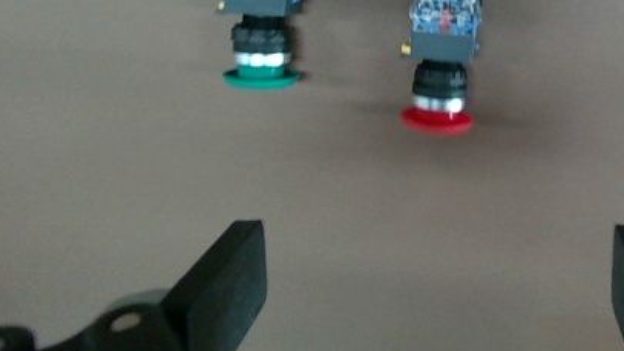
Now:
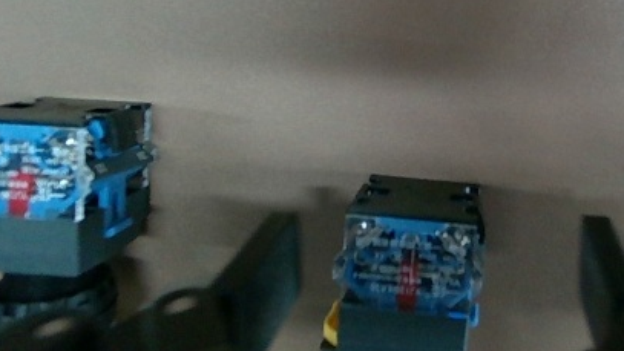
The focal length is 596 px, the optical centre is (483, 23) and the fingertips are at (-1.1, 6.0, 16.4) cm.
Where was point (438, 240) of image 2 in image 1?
out of view
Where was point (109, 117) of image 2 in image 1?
out of view
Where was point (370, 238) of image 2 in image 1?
out of view
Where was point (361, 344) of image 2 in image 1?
[422, 49]
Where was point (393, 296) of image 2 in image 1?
[437, 26]
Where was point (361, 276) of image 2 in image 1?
[422, 16]
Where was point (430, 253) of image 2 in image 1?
[456, 4]
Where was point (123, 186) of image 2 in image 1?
out of view
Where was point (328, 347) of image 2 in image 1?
[405, 56]
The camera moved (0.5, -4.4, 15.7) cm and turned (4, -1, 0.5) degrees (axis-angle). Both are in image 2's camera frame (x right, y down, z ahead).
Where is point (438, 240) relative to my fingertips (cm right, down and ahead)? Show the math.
Same point in image 1: out of view, so can't triangulate
Depth by eye ≈ 14.5 cm
Right of the camera = (x − centre x) × depth / focal length = (438 − 483) × 14.5 / 596 = -1.1 cm
Down from the camera = (y − centre y) × depth / focal length = (240 − 23) × 14.5 / 596 = 5.3 cm
From the fingertips = (right, down, depth) − fingertips = (-1.1, 5.3, 14.5) − (-1.1, 6.0, 16.4) = (0.0, -0.7, -1.9) cm
Would closing now pinch that exact spot? yes
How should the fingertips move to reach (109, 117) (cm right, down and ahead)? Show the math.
Same point in image 1: out of view, so can't triangulate
Depth by eye ≈ 15.4 cm
Right of the camera = (x − centre x) × depth / focal length = (109 − 483) × 15.4 / 596 = -9.7 cm
Down from the camera = (y − centre y) × depth / focal length = (117 − 23) × 15.4 / 596 = 2.4 cm
From the fingertips = (right, down, depth) − fingertips = (-9.7, 2.4, 15.4) − (-1.1, 6.0, 16.4) = (-8.6, -3.6, -1.0) cm
Would closing now pinch that exact spot? no
